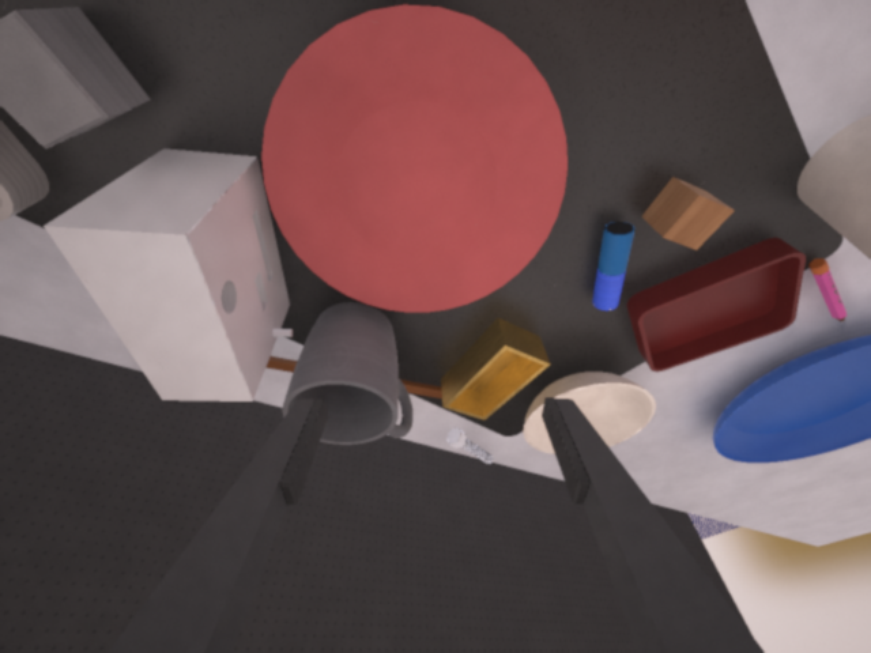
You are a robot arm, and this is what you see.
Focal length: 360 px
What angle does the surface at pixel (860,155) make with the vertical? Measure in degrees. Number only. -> 8
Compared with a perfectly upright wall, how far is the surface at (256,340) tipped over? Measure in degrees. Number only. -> 0
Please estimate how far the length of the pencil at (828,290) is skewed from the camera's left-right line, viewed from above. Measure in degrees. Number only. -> 42
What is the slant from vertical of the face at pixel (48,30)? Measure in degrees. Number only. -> 0
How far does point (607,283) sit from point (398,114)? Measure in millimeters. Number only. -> 178
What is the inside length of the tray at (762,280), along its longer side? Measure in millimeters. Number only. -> 105
